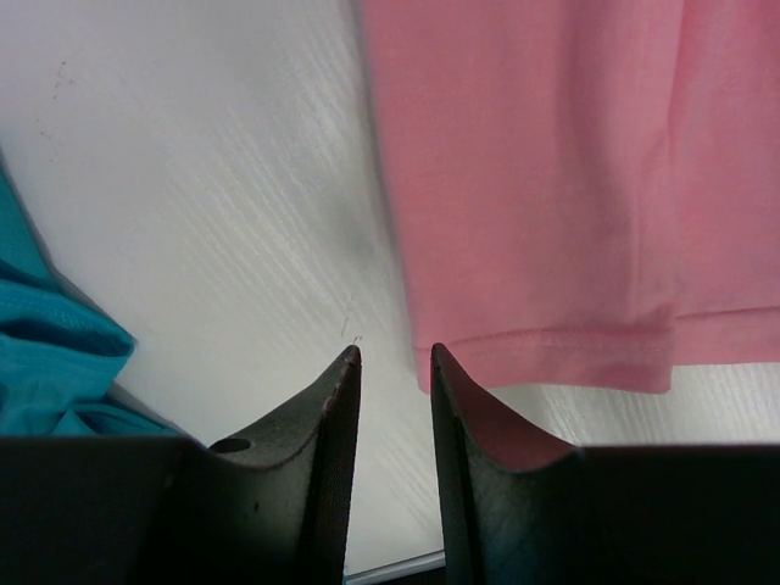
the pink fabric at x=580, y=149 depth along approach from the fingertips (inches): 2.2
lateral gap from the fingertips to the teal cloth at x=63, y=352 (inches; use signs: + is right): -5.4
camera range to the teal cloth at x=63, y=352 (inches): 7.7
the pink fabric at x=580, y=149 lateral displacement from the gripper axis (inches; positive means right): 2.5
